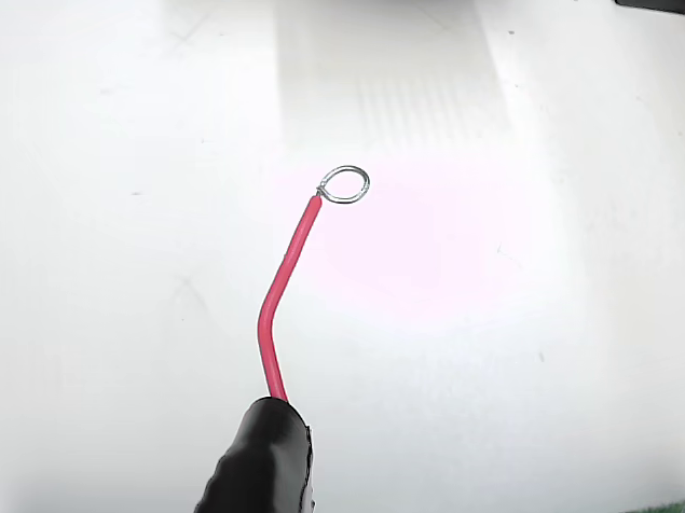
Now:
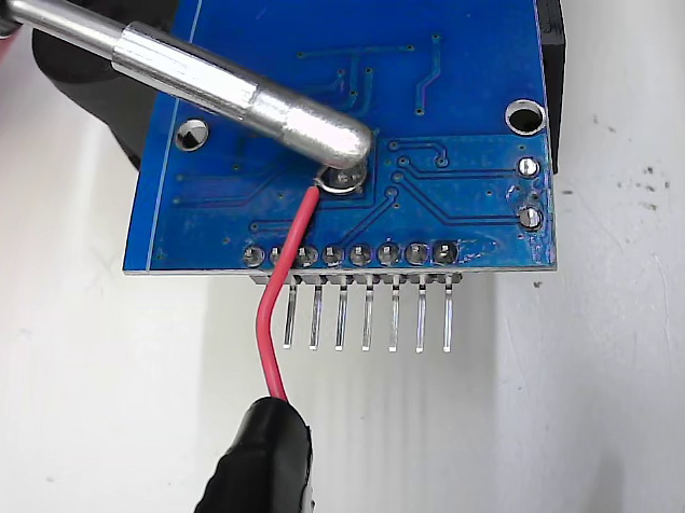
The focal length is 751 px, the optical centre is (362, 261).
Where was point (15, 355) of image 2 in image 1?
[100, 112]
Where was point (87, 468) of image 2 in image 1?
[182, 174]
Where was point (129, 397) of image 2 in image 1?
[220, 118]
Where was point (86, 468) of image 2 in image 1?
[181, 175]
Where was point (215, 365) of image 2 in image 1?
[293, 90]
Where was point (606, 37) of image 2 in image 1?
out of view
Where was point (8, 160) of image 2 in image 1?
out of view
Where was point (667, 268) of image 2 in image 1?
[589, 34]
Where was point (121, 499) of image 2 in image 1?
[218, 190]
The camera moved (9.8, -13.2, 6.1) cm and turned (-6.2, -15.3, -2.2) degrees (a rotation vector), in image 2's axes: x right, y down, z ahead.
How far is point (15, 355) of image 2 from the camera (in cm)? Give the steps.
In image 1: (100, 112)
Lens distortion: too large to triangulate
Depth ≈ 23.9 cm
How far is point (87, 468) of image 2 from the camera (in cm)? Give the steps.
In image 1: (182, 174)
Lens distortion: too large to triangulate
Depth ≈ 21.8 cm
